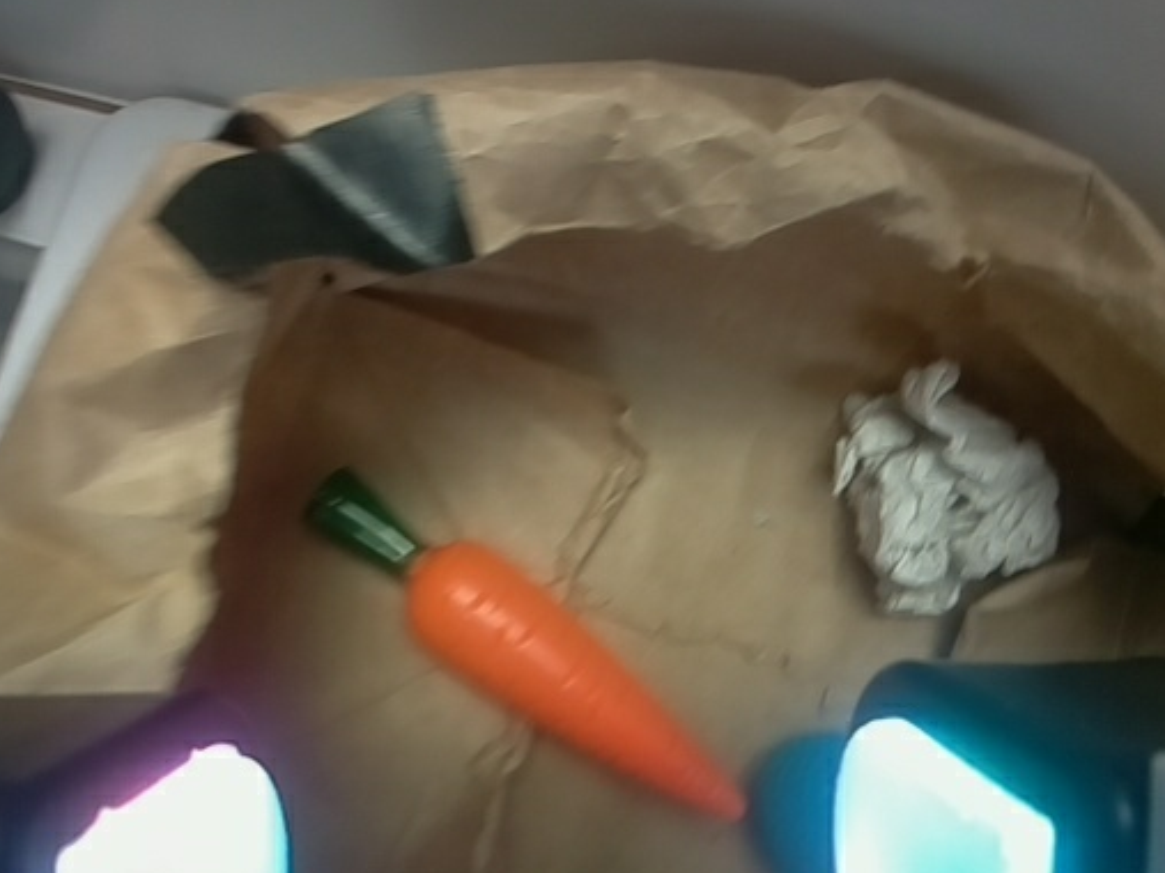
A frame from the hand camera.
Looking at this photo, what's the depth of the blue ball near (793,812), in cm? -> The blue ball near (793,812) lies at roughly 18.2 cm from the camera.
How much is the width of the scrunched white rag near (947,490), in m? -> The real width of the scrunched white rag near (947,490) is roughly 0.042 m.
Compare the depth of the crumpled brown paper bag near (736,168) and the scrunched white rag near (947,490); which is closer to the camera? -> Between the crumpled brown paper bag near (736,168) and the scrunched white rag near (947,490), the one that comes first in depth is the crumpled brown paper bag.
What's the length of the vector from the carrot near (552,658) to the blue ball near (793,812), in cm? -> distance from the carrot near (552,658) to the blue ball near (793,812) is roughly 7.2 cm
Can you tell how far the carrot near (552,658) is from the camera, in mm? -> From the viewpoint of this photo, the carrot near (552,658) is 178 mm away.
